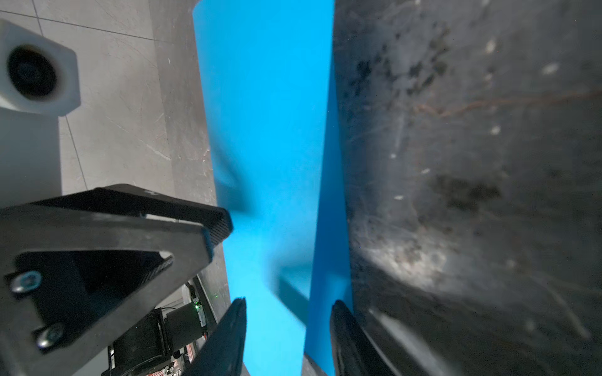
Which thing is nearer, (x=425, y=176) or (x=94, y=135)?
(x=425, y=176)

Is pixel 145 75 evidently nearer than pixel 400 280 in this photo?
No

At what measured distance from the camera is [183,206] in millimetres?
116

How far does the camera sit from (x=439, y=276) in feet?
0.21

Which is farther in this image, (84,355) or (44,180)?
(44,180)

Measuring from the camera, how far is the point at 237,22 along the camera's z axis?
3.32 inches

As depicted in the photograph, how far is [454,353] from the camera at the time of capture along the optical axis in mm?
64

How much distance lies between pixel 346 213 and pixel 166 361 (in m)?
0.41

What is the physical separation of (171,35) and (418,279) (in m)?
0.38

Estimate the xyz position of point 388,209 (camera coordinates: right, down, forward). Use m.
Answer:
(0.035, 0.007, 0.074)

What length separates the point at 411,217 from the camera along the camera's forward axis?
69mm

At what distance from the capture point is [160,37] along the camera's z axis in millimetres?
360

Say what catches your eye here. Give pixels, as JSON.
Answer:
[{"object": "paper", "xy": [267, 113]}]

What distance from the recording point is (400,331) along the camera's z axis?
3.09 inches

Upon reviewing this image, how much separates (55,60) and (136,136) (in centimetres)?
51.1

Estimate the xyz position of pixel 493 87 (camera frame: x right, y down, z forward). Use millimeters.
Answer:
(47, -22, 48)

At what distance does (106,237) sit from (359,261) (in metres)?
0.10

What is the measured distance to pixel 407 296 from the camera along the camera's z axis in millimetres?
74
